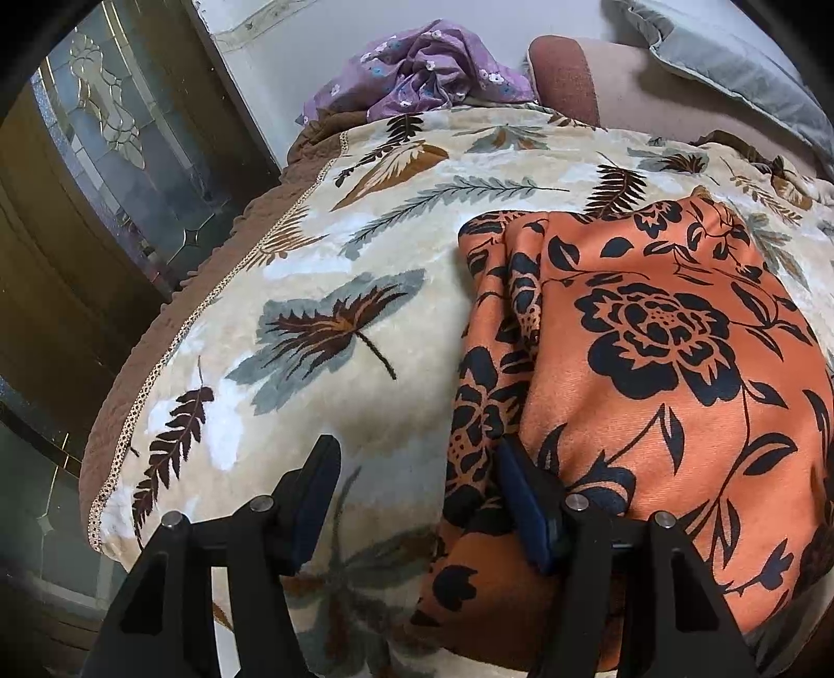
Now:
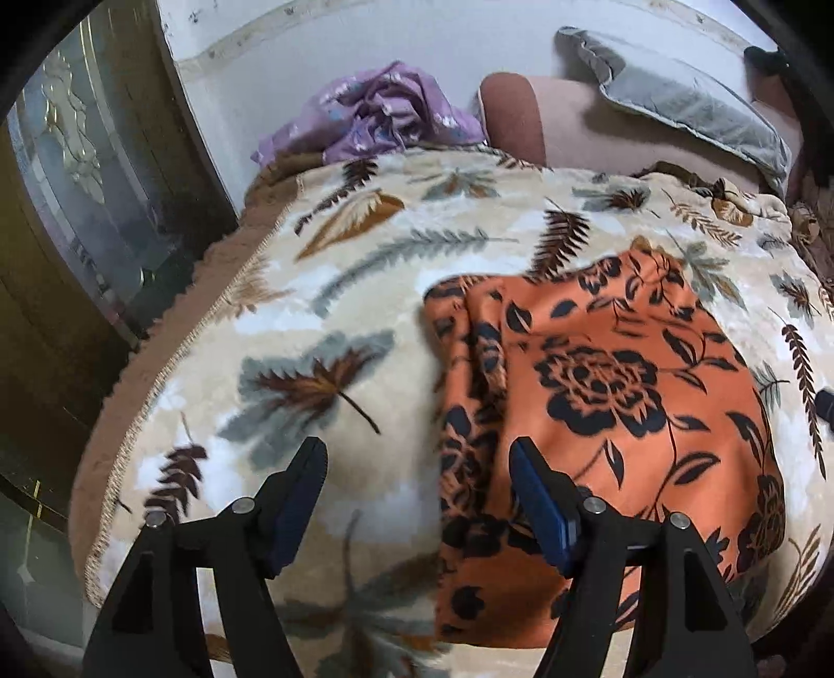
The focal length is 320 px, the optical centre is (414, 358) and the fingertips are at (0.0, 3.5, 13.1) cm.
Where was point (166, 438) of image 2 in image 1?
[180, 382]
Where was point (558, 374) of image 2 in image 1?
[606, 315]
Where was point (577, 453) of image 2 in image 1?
[621, 421]
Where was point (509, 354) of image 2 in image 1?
[546, 288]
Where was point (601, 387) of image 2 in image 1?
[661, 334]
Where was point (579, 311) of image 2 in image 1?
[634, 252]
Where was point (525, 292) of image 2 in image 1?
[571, 228]
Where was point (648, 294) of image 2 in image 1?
[712, 247]
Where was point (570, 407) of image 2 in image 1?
[619, 357]
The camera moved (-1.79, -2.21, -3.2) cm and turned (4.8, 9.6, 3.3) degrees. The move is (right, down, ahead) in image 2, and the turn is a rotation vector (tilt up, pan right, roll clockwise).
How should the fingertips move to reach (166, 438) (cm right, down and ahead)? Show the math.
Match in image 1: (180, 382)
Lens distortion: too large to triangulate
Depth ≈ 23.2 cm
Right of the camera ≈ -23.9 cm
Down from the camera ≈ 7.8 cm
From the fingertips = (right, down, depth) - fingertips = (-23.9, 7.8, 23.2) - (0.0, 3.5, 13.1) = (-23.9, 4.3, 10.1) cm
Between the fingers? no
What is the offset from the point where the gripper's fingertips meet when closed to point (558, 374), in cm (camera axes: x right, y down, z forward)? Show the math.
Match in image 1: (606, 315)
Lens distortion: too large to triangulate
Depth ≈ 15.1 cm
Right of the camera ≈ 7.3 cm
Down from the camera ≈ 0.8 cm
From the fingertips = (right, down, depth) - fingertips = (7.3, 0.8, 15.1) - (0.0, 3.5, 13.1) = (7.3, -2.7, 2.0) cm
Between the fingers? no
